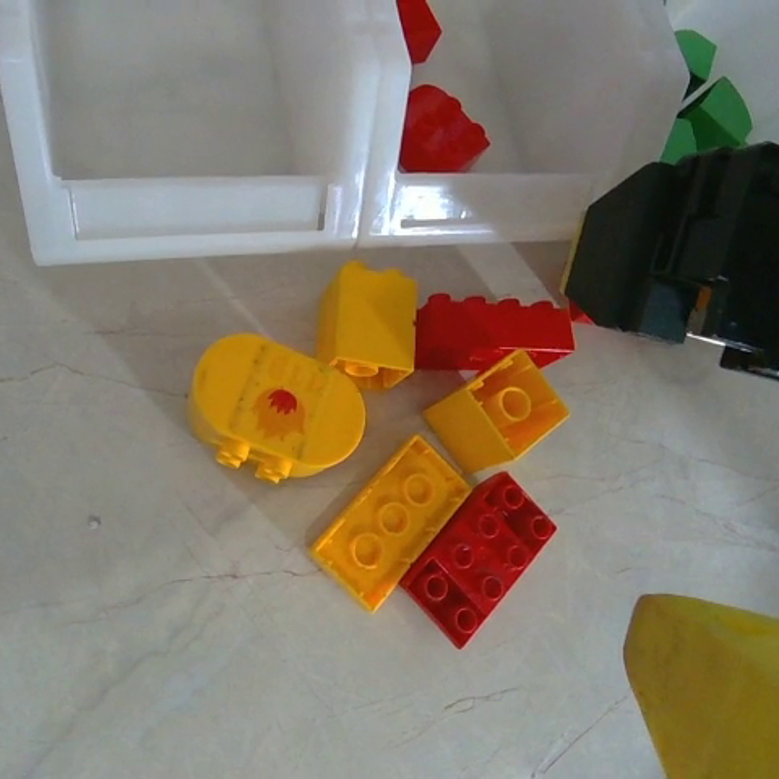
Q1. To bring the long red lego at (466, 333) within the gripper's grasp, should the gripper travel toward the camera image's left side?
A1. No.

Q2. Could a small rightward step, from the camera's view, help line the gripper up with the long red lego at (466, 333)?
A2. Yes.

